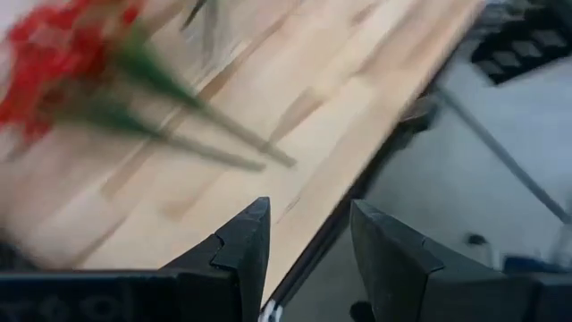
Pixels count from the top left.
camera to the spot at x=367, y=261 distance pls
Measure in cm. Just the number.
8.8
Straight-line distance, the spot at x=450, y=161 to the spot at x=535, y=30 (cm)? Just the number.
100.2
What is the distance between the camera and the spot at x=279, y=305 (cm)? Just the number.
34.4
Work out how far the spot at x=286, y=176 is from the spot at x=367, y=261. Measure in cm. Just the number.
28.4
